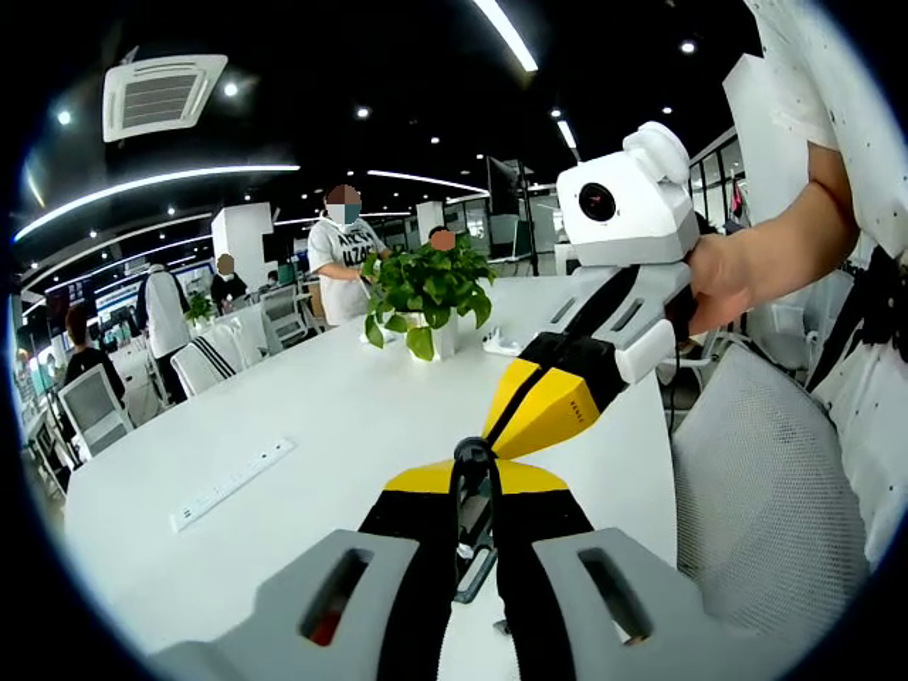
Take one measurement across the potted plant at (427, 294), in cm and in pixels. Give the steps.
Actual size ≈ 26.8 cm
Edges: (418, 248), (441, 358)
Size in pixels = sqrt((441 - 418)^2 + (358 - 248)^2) = 112 px
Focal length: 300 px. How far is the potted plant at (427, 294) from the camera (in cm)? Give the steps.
Depth = focal length * actual size / size in pixels = 300 * 26.8 / 112 = 71.8 cm
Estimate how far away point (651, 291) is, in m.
0.129
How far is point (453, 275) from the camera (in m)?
0.667
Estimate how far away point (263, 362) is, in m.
0.898
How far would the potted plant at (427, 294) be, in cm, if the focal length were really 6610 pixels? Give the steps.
Depth = focal length * actual size / size in pixels = 6610 * 26.8 / 112 = 1581.7 cm
